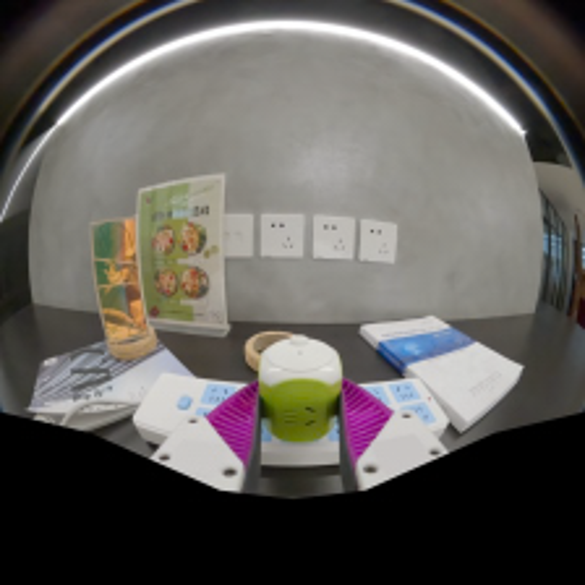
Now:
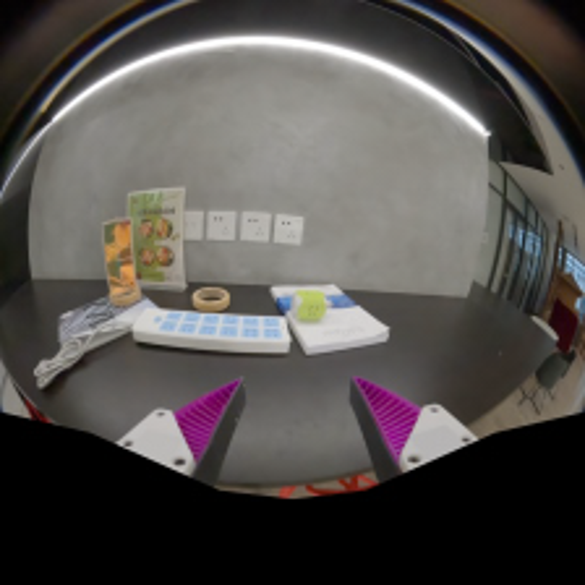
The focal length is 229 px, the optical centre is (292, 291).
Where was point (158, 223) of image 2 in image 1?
[182, 230]
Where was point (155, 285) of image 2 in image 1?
[178, 327]
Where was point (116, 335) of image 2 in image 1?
[108, 419]
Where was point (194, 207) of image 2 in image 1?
[238, 208]
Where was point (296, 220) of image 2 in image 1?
[388, 228]
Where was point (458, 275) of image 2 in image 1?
[530, 289]
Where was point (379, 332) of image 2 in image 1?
[517, 375]
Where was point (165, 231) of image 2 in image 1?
[194, 242]
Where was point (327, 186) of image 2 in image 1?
[419, 184]
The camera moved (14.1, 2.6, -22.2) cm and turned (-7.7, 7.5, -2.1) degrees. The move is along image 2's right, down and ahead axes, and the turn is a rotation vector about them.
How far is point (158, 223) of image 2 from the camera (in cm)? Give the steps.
In image 1: (182, 230)
Lens distortion: too large to triangulate
Depth ≈ 56.1 cm
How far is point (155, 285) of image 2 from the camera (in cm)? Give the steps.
In image 1: (178, 327)
Lens distortion: too large to triangulate
Depth ≈ 62.7 cm
